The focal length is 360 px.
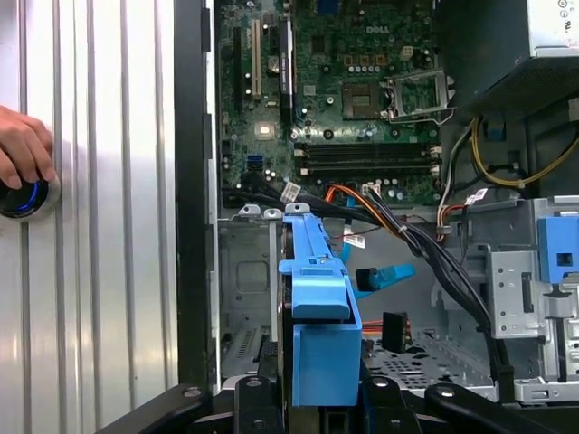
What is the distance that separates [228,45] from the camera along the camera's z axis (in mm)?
401

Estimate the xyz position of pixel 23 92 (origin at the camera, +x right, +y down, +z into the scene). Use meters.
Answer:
(-0.312, -0.152, 0.418)

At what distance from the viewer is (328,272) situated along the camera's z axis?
11.7 cm

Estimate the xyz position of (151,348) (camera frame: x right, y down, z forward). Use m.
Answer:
(-0.154, 0.144, 0.404)

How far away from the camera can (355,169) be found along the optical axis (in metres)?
0.378

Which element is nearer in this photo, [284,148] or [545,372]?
[545,372]

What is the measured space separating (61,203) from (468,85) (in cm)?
45.8

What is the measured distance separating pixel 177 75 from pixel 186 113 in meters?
0.027

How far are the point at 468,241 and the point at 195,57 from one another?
0.291 meters

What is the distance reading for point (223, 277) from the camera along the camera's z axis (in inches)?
15.89

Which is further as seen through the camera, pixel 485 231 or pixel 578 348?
pixel 485 231

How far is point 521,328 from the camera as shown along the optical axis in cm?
24.8

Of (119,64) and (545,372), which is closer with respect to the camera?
(545,372)

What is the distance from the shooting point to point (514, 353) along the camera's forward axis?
10.75 inches

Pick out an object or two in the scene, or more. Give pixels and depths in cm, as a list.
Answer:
- round blue-lit button (17, 195): 37.1 cm

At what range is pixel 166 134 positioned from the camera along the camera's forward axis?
41.8cm

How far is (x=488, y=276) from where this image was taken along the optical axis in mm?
253

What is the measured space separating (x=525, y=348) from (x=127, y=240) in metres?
0.396
